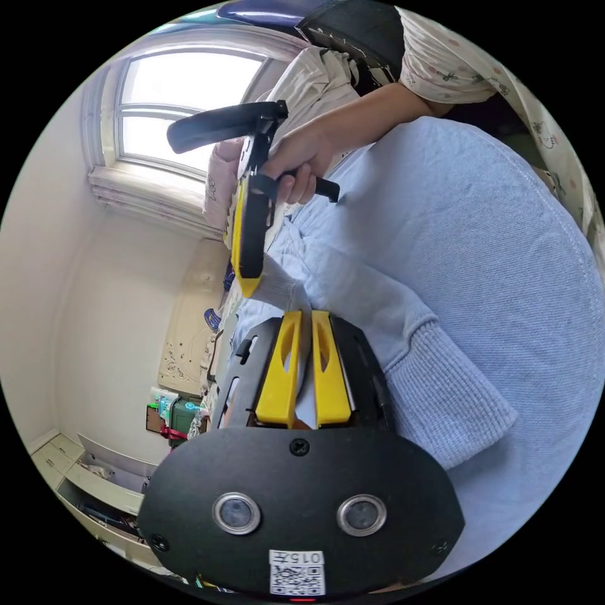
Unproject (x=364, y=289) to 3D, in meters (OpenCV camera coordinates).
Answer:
(0.046, -0.015, 0.134)

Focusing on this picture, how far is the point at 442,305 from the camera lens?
0.080m

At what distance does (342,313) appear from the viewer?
0.147 metres

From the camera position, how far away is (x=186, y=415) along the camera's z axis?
4.300 feet

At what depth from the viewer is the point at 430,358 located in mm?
74

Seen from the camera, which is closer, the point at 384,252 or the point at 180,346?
the point at 384,252

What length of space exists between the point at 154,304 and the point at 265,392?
239.9 cm

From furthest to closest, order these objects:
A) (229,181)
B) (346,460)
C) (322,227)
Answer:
1. (229,181)
2. (322,227)
3. (346,460)

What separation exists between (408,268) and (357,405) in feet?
0.302

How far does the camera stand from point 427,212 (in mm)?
99

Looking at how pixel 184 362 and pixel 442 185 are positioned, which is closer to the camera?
pixel 442 185

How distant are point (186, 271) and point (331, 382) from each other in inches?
96.49

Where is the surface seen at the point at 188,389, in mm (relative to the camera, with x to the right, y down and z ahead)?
(-1308, 898, 1593)

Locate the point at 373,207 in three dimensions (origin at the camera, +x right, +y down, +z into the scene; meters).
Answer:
(0.067, -0.100, 0.153)

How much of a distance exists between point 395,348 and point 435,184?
0.129 m

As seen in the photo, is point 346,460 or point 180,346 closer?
point 346,460

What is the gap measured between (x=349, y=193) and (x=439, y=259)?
0.166m

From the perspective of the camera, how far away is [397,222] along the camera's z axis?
0.122 metres

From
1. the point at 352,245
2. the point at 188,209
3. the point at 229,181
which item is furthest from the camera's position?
the point at 188,209

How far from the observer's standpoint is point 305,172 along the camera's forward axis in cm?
15.8

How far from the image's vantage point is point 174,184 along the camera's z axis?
1.218 m

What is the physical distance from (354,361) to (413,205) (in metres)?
0.127

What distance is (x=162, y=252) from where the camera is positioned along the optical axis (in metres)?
1.779
